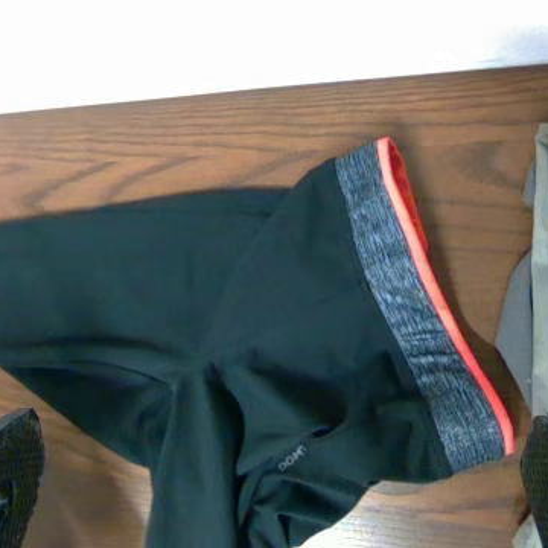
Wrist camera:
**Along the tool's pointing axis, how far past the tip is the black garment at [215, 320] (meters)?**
Approx. 0.296 m

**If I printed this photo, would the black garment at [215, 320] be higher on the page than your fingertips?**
Yes

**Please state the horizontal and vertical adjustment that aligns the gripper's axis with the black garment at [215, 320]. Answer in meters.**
Left: 0.060 m, down: 0.143 m

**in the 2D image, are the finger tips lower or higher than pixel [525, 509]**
Higher

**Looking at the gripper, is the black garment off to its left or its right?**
Left

